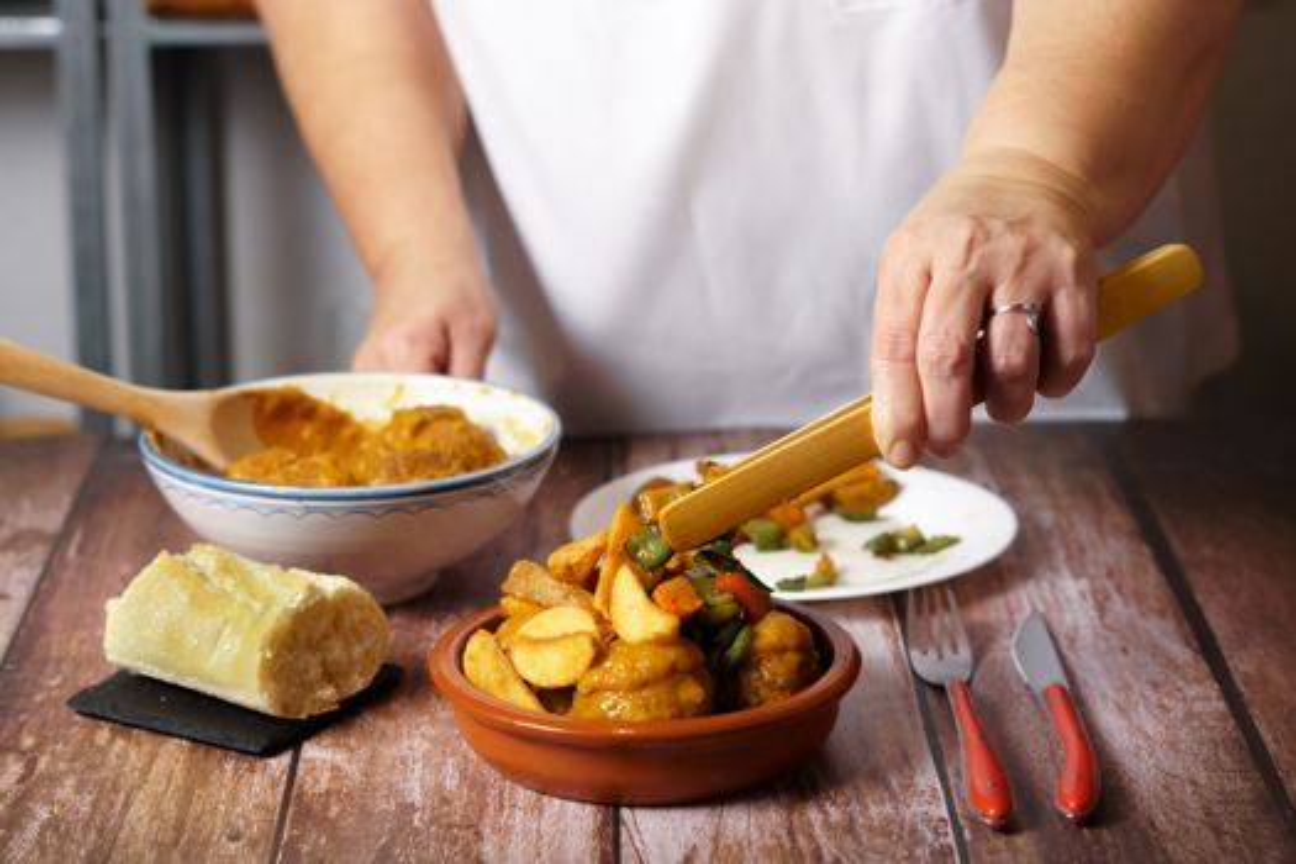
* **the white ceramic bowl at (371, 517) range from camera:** 1.3 metres
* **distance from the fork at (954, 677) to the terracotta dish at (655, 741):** 0.2 metres
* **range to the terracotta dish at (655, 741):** 1.1 metres
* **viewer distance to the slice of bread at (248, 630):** 1.2 metres
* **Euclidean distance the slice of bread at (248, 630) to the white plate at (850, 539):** 0.3 metres
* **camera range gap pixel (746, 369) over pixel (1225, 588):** 0.3 metres
